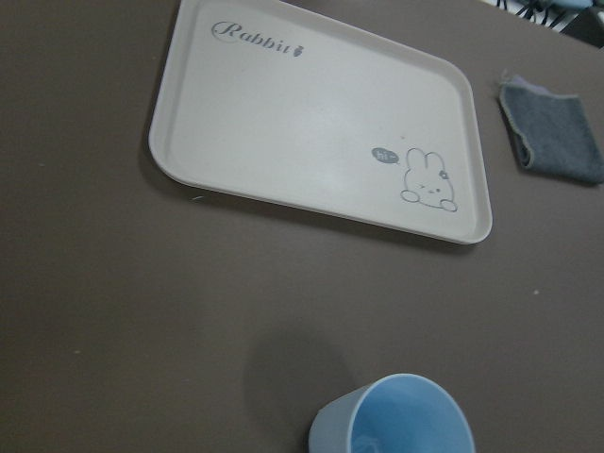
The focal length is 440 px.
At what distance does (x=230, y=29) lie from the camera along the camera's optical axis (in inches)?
15.97

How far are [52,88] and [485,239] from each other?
386 mm

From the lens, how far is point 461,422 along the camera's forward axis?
244 millimetres

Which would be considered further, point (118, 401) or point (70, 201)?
point (70, 201)

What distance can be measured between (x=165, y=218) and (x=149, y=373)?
0.106 metres

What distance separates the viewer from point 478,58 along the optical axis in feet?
1.727

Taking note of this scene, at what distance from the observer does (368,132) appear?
41.5cm

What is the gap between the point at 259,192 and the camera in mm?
349

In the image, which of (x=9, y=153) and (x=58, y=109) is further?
(x=58, y=109)

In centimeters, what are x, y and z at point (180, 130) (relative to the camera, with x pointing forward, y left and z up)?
(34.6, 9.6, 7.8)

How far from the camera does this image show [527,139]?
47.5cm

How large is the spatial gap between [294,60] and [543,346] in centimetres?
34.5

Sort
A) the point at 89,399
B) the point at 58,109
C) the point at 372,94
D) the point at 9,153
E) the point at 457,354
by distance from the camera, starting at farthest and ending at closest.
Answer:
the point at 372,94 > the point at 457,354 > the point at 58,109 > the point at 9,153 > the point at 89,399

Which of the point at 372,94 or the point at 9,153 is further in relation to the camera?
the point at 372,94

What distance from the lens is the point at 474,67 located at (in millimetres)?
515

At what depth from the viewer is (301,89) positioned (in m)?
0.407

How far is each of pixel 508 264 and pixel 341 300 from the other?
18.1 cm

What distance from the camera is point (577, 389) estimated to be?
0.382 m

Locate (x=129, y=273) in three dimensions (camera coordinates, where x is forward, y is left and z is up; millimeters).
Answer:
(293, 115, -29)

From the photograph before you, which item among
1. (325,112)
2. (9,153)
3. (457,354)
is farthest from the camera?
(325,112)

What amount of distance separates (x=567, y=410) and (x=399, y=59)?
1.209 ft

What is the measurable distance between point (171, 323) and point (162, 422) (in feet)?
0.196

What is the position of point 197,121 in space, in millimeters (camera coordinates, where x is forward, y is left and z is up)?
(355, 85, 87)
